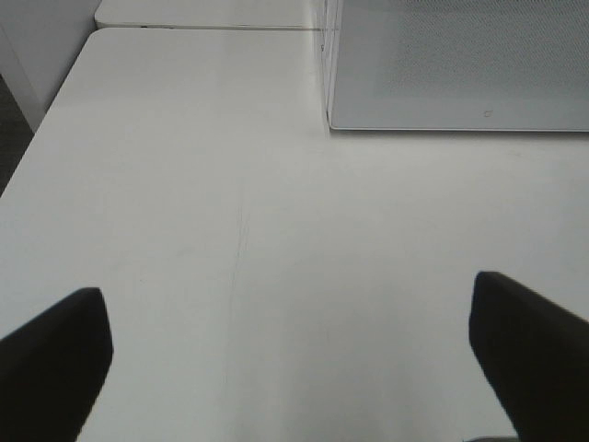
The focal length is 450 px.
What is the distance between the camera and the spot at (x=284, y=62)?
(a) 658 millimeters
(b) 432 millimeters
a
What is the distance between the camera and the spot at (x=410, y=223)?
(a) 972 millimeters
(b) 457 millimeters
b
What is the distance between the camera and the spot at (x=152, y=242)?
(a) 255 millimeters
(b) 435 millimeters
b
